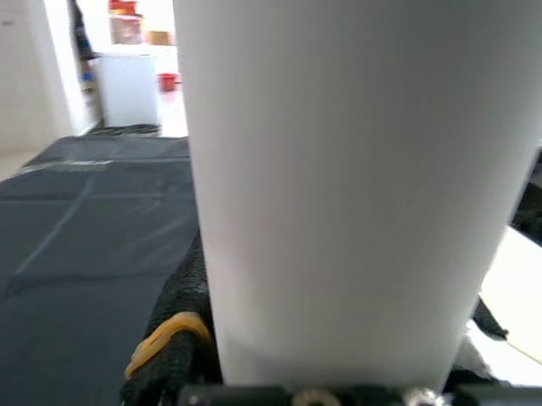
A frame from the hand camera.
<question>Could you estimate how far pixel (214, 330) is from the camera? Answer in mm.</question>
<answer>69 millimetres</answer>
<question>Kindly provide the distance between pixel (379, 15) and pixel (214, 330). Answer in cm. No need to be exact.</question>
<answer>6 centimetres</answer>
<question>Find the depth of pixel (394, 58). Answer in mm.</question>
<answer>43 millimetres</answer>
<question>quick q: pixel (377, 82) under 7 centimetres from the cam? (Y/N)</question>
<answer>Y</answer>
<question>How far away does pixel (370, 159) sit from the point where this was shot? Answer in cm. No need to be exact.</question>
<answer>5 centimetres</answer>
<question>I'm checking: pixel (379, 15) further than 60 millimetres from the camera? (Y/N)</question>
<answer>N</answer>
